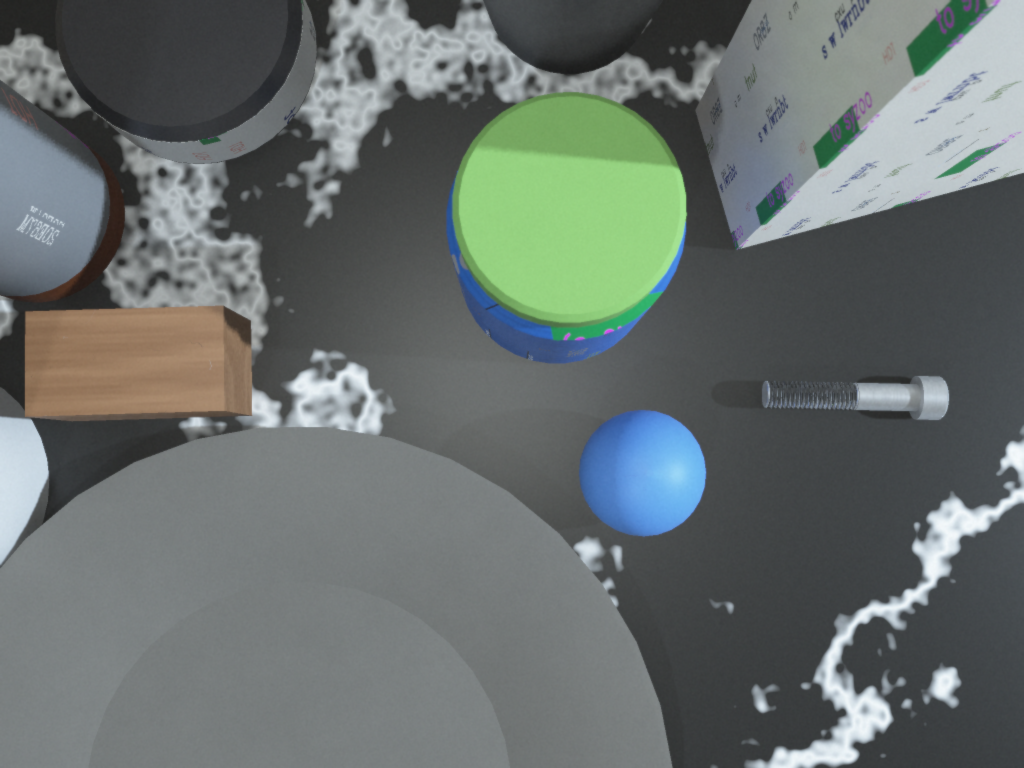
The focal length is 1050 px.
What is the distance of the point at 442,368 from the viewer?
384mm

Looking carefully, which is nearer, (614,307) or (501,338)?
(614,307)

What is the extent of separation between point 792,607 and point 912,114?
0.19 metres

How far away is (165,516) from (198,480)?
0.02 metres

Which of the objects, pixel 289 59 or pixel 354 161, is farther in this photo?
pixel 354 161

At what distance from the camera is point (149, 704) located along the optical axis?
371 mm

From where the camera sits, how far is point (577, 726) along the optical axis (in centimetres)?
36.3

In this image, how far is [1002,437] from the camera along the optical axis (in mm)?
382

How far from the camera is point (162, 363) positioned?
1.139ft

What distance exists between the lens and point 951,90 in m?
0.23

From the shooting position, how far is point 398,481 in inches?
14.42

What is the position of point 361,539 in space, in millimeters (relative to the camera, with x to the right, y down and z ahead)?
(-53, 55, 370)

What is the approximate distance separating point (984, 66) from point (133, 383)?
26.5 centimetres

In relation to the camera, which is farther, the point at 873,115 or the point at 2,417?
the point at 2,417

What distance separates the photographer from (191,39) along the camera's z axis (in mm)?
357

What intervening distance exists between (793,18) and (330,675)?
0.26 m

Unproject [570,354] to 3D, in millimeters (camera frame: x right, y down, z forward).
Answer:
(19, -10, 348)
